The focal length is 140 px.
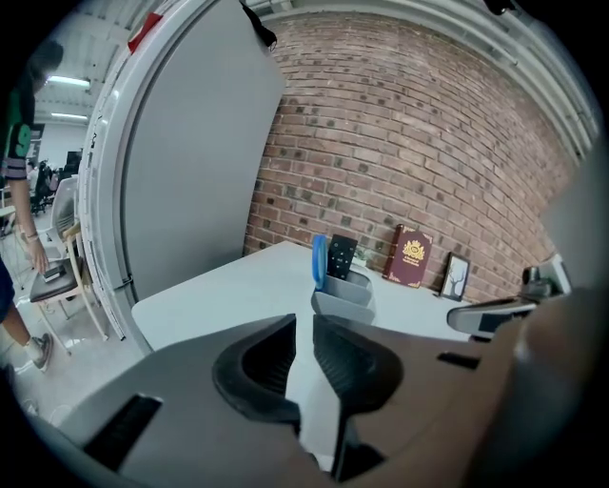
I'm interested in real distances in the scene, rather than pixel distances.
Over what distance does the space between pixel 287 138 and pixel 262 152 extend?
0.498ft

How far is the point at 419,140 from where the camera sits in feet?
1.477

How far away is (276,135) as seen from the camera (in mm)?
609

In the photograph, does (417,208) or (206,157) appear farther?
(417,208)

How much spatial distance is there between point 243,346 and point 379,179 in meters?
0.672

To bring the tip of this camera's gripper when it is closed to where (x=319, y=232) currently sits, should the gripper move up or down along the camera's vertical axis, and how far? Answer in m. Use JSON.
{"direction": "up", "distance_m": 0.106}

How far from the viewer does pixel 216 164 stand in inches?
14.62

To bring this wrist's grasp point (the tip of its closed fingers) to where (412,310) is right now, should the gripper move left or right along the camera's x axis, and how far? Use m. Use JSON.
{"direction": "right", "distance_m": 0.308}

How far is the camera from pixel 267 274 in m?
0.354

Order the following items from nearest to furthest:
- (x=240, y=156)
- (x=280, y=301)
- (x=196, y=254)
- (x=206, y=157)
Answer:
(x=280, y=301) < (x=206, y=157) < (x=196, y=254) < (x=240, y=156)

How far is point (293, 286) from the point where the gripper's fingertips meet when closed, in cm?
23.3

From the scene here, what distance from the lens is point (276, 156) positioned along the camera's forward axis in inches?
24.79

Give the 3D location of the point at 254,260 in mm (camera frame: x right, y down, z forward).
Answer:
(-147, 50, 408)

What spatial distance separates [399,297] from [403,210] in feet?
1.194

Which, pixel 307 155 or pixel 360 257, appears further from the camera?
pixel 307 155

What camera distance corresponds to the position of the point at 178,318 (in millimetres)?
156

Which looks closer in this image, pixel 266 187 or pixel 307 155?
pixel 307 155

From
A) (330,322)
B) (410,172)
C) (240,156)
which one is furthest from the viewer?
(410,172)

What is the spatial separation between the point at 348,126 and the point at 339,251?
0.627 metres

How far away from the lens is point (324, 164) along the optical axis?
0.583 metres

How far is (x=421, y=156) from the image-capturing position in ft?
1.525

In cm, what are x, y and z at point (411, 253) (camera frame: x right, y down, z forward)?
(42.3, 3.7, 49.2)

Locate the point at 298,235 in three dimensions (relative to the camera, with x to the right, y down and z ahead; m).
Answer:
(-0.029, -0.037, 0.677)

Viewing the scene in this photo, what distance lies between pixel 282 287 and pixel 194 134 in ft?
1.464

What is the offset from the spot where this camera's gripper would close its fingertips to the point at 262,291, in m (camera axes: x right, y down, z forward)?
(-0.097, 0.046, 0.176)

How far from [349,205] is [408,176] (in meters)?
0.290

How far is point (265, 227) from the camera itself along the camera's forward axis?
71.4 cm
